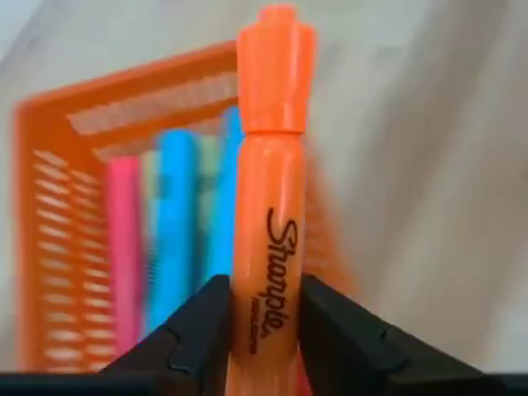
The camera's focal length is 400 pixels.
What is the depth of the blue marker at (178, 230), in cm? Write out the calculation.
True size ≈ 1.6 cm
Edge pixels: (156, 229), (195, 232)
Apparent size = √((195 − 156)² + (232 − 229)²) = 39 px
Depth = focal length × true size ÷ apparent size = 400 × 1.6 ÷ 39 = 16.4 cm
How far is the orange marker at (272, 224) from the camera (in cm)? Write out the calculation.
True size ≈ 1.6 cm
Edge pixels: (235, 223), (302, 225)
Apparent size = √((302 − 235)² + (225 − 223)²) = 67 px
Depth = focal length × true size ÷ apparent size = 400 × 1.6 ÷ 67 = 9.6 cm
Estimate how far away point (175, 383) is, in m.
0.043
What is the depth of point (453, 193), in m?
0.186
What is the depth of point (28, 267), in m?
0.148
